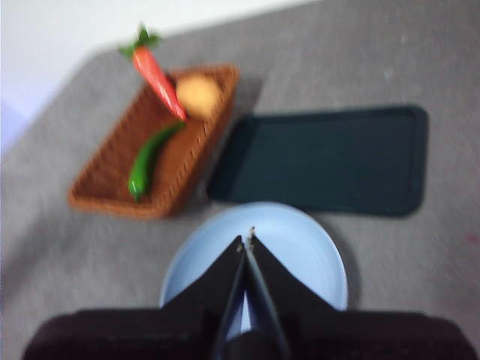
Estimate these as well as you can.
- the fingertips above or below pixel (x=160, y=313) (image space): above
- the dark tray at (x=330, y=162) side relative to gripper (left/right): right
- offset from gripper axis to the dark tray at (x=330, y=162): right: 10.4 centimeters, down: 6.0 centimeters
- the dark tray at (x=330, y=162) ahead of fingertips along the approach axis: 29.2 centimeters
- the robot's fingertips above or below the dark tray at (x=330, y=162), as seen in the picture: below
